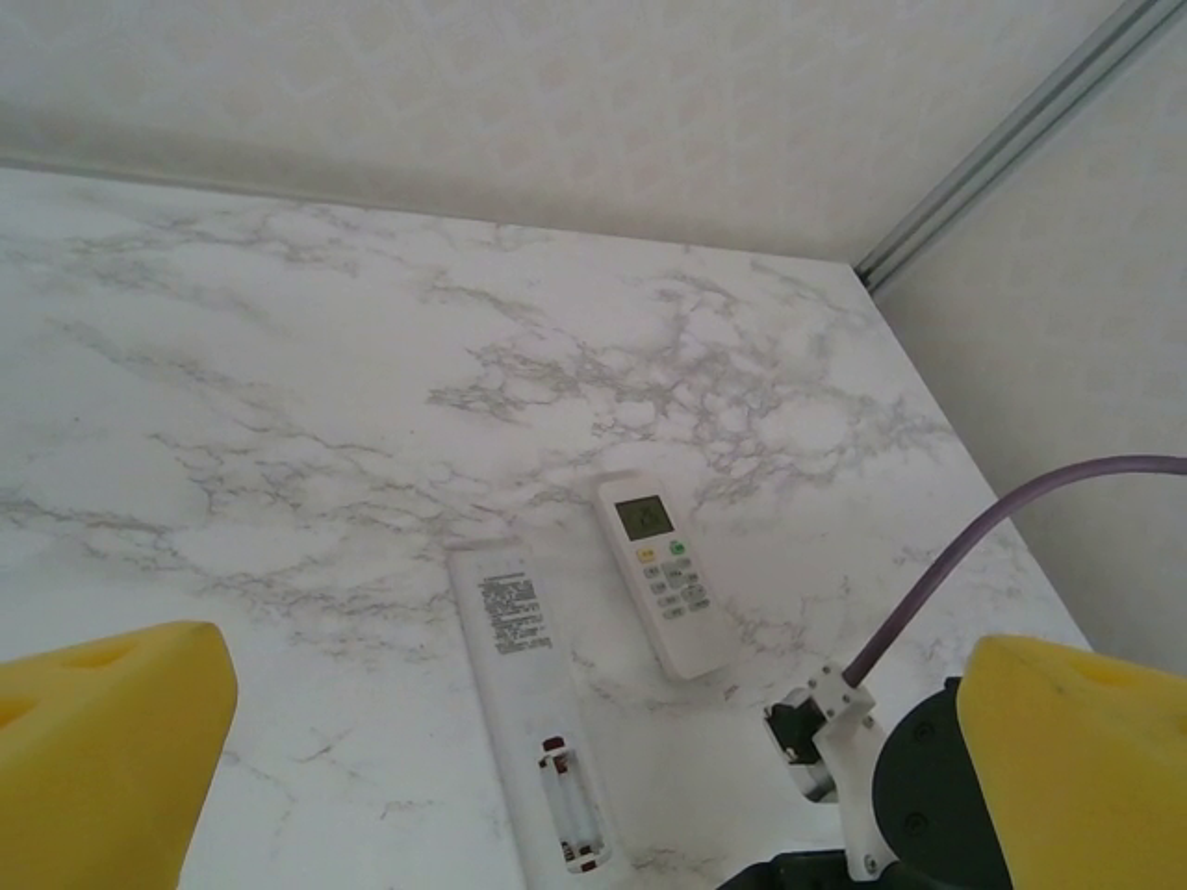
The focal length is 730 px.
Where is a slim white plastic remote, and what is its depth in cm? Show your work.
Pixel: (566, 839)
Edge pixels: (491, 733), (576, 707)
Span in pixels = √((576 - 491)² + (733 - 707)²) = 89 px
Actual span ≈ 4.5 cm
Distance from the camera = focal length × actual span / span in pixels = 730 × 4.5 / 89 = 36.9 cm
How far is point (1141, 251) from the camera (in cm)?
65.9
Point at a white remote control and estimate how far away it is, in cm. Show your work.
Pixel: (690, 629)
Edge pixels: (617, 474), (709, 670)
Span in pixels = √((709 - 617)² + (670 - 474)²) = 217 px
Actual span ≈ 13.5 cm
Distance from the camera = focal length × actual span / span in pixels = 730 × 13.5 / 217 = 45.4 cm
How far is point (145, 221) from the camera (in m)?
0.432
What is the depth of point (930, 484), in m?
0.670
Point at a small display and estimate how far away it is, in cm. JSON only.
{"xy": [644, 518], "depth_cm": 46.8}
